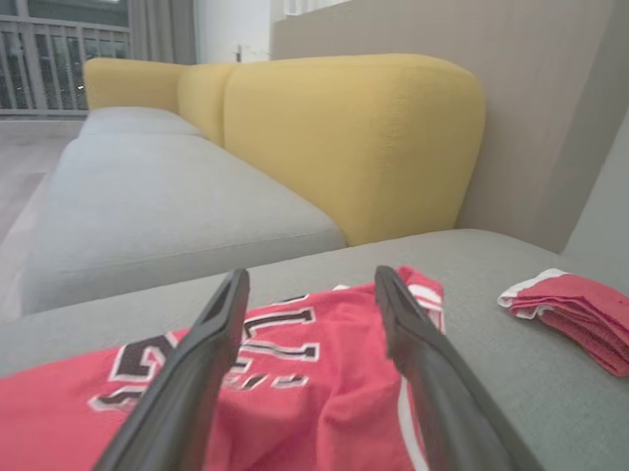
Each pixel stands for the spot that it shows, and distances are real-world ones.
distance from pixel (345, 324) to pixel (130, 64): 2553 millimeters
farther-by pixel (14, 43) vs pixel (130, 64): 326 millimeters
lens-to-pixel (528, 142) distance: 650 millimeters
